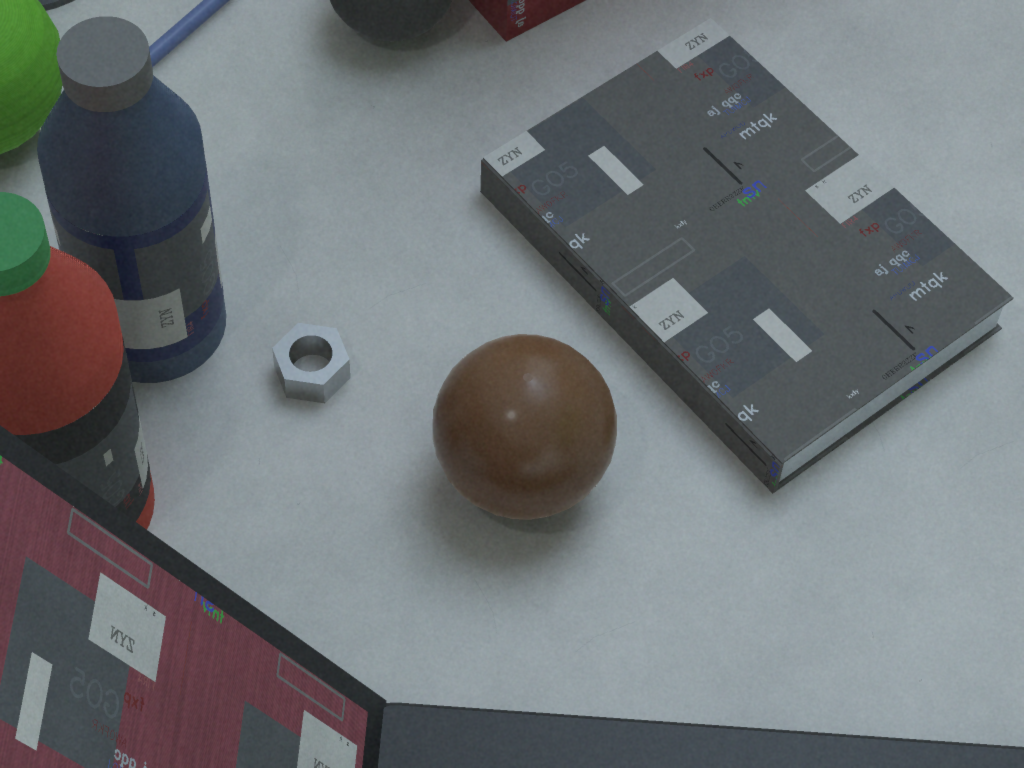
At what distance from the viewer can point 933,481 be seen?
855mm

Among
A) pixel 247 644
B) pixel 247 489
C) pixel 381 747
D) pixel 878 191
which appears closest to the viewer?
pixel 247 644

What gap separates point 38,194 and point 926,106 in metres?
0.36

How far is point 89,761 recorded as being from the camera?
646mm

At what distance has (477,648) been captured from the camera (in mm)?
813

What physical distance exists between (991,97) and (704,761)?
0.33 m

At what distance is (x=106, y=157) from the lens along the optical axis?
30.03 inches

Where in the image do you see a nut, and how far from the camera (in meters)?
[306,345], 0.870 meters

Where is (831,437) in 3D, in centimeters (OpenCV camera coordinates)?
(11.9, 2.0, 85.5)

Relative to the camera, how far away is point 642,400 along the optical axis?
2.854 ft

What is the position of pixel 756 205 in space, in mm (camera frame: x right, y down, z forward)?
(96, -70, 893)

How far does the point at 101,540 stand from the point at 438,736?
0.16 meters

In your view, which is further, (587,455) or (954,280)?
(954,280)

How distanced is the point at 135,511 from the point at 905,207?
320mm

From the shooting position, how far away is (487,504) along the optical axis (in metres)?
0.81

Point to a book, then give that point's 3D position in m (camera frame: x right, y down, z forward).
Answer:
(743,251), at (0.089, -0.051, 0.881)

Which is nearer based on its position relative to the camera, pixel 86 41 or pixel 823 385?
pixel 86 41

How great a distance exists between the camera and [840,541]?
2.756ft

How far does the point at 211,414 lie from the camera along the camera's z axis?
0.86 m
